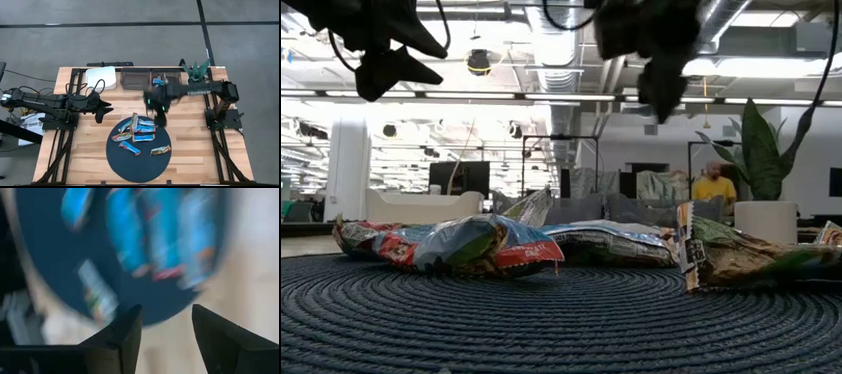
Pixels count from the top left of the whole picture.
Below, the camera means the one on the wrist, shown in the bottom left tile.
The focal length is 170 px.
Prompt: how far ahead along the gripper direction is the bars @ [155, 234]
(a) 0.141 m (b) 0.635 m (c) 0.299 m
Response: a

Prompt: In the gripper's camera frame: up or down to point at the bars @ [155, 234]?
(a) up (b) down
Response: a

Prompt: Which side of the fingers is the bars @ [155, 234] on, and how far over?
Response: Left: 0.006 m

